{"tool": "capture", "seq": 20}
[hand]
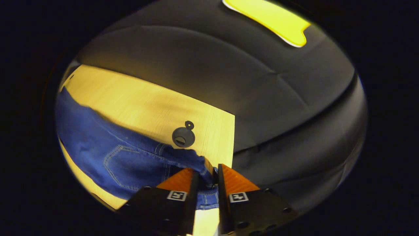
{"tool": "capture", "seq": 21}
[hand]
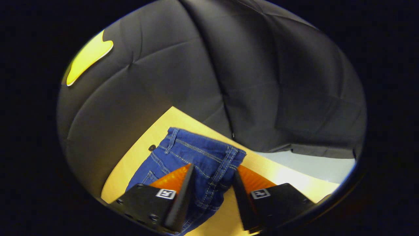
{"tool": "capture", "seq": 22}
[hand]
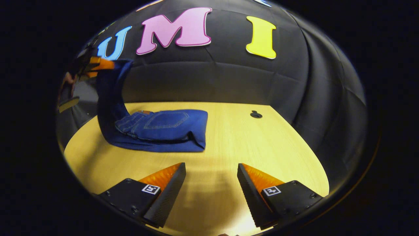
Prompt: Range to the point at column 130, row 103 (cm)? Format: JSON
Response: {"answer_cm": 53.7}

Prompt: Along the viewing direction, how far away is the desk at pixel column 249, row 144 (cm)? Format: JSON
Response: {"answer_cm": 26.0}

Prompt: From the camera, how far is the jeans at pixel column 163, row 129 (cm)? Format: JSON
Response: {"answer_cm": 25.7}

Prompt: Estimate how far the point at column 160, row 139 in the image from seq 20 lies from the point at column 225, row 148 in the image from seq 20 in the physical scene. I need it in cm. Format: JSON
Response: {"answer_cm": 17.2}

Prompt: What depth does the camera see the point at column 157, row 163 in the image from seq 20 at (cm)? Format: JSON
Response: {"answer_cm": 14.1}

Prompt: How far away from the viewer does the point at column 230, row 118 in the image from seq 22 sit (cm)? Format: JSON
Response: {"answer_cm": 39.0}

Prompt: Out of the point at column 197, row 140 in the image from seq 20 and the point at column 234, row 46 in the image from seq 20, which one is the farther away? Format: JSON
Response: {"answer": "point at column 197, row 140 in the image from seq 20"}

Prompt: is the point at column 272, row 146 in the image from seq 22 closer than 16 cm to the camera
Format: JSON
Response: {"answer": false}

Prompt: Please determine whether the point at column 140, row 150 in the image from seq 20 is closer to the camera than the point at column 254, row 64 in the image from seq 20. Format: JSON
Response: {"answer": true}

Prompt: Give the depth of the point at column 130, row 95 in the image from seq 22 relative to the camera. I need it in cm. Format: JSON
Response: {"answer_cm": 49.1}

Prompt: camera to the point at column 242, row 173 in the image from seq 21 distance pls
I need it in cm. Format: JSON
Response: {"answer_cm": 9.9}

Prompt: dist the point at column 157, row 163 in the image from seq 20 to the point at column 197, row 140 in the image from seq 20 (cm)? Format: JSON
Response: {"answer_cm": 13.1}

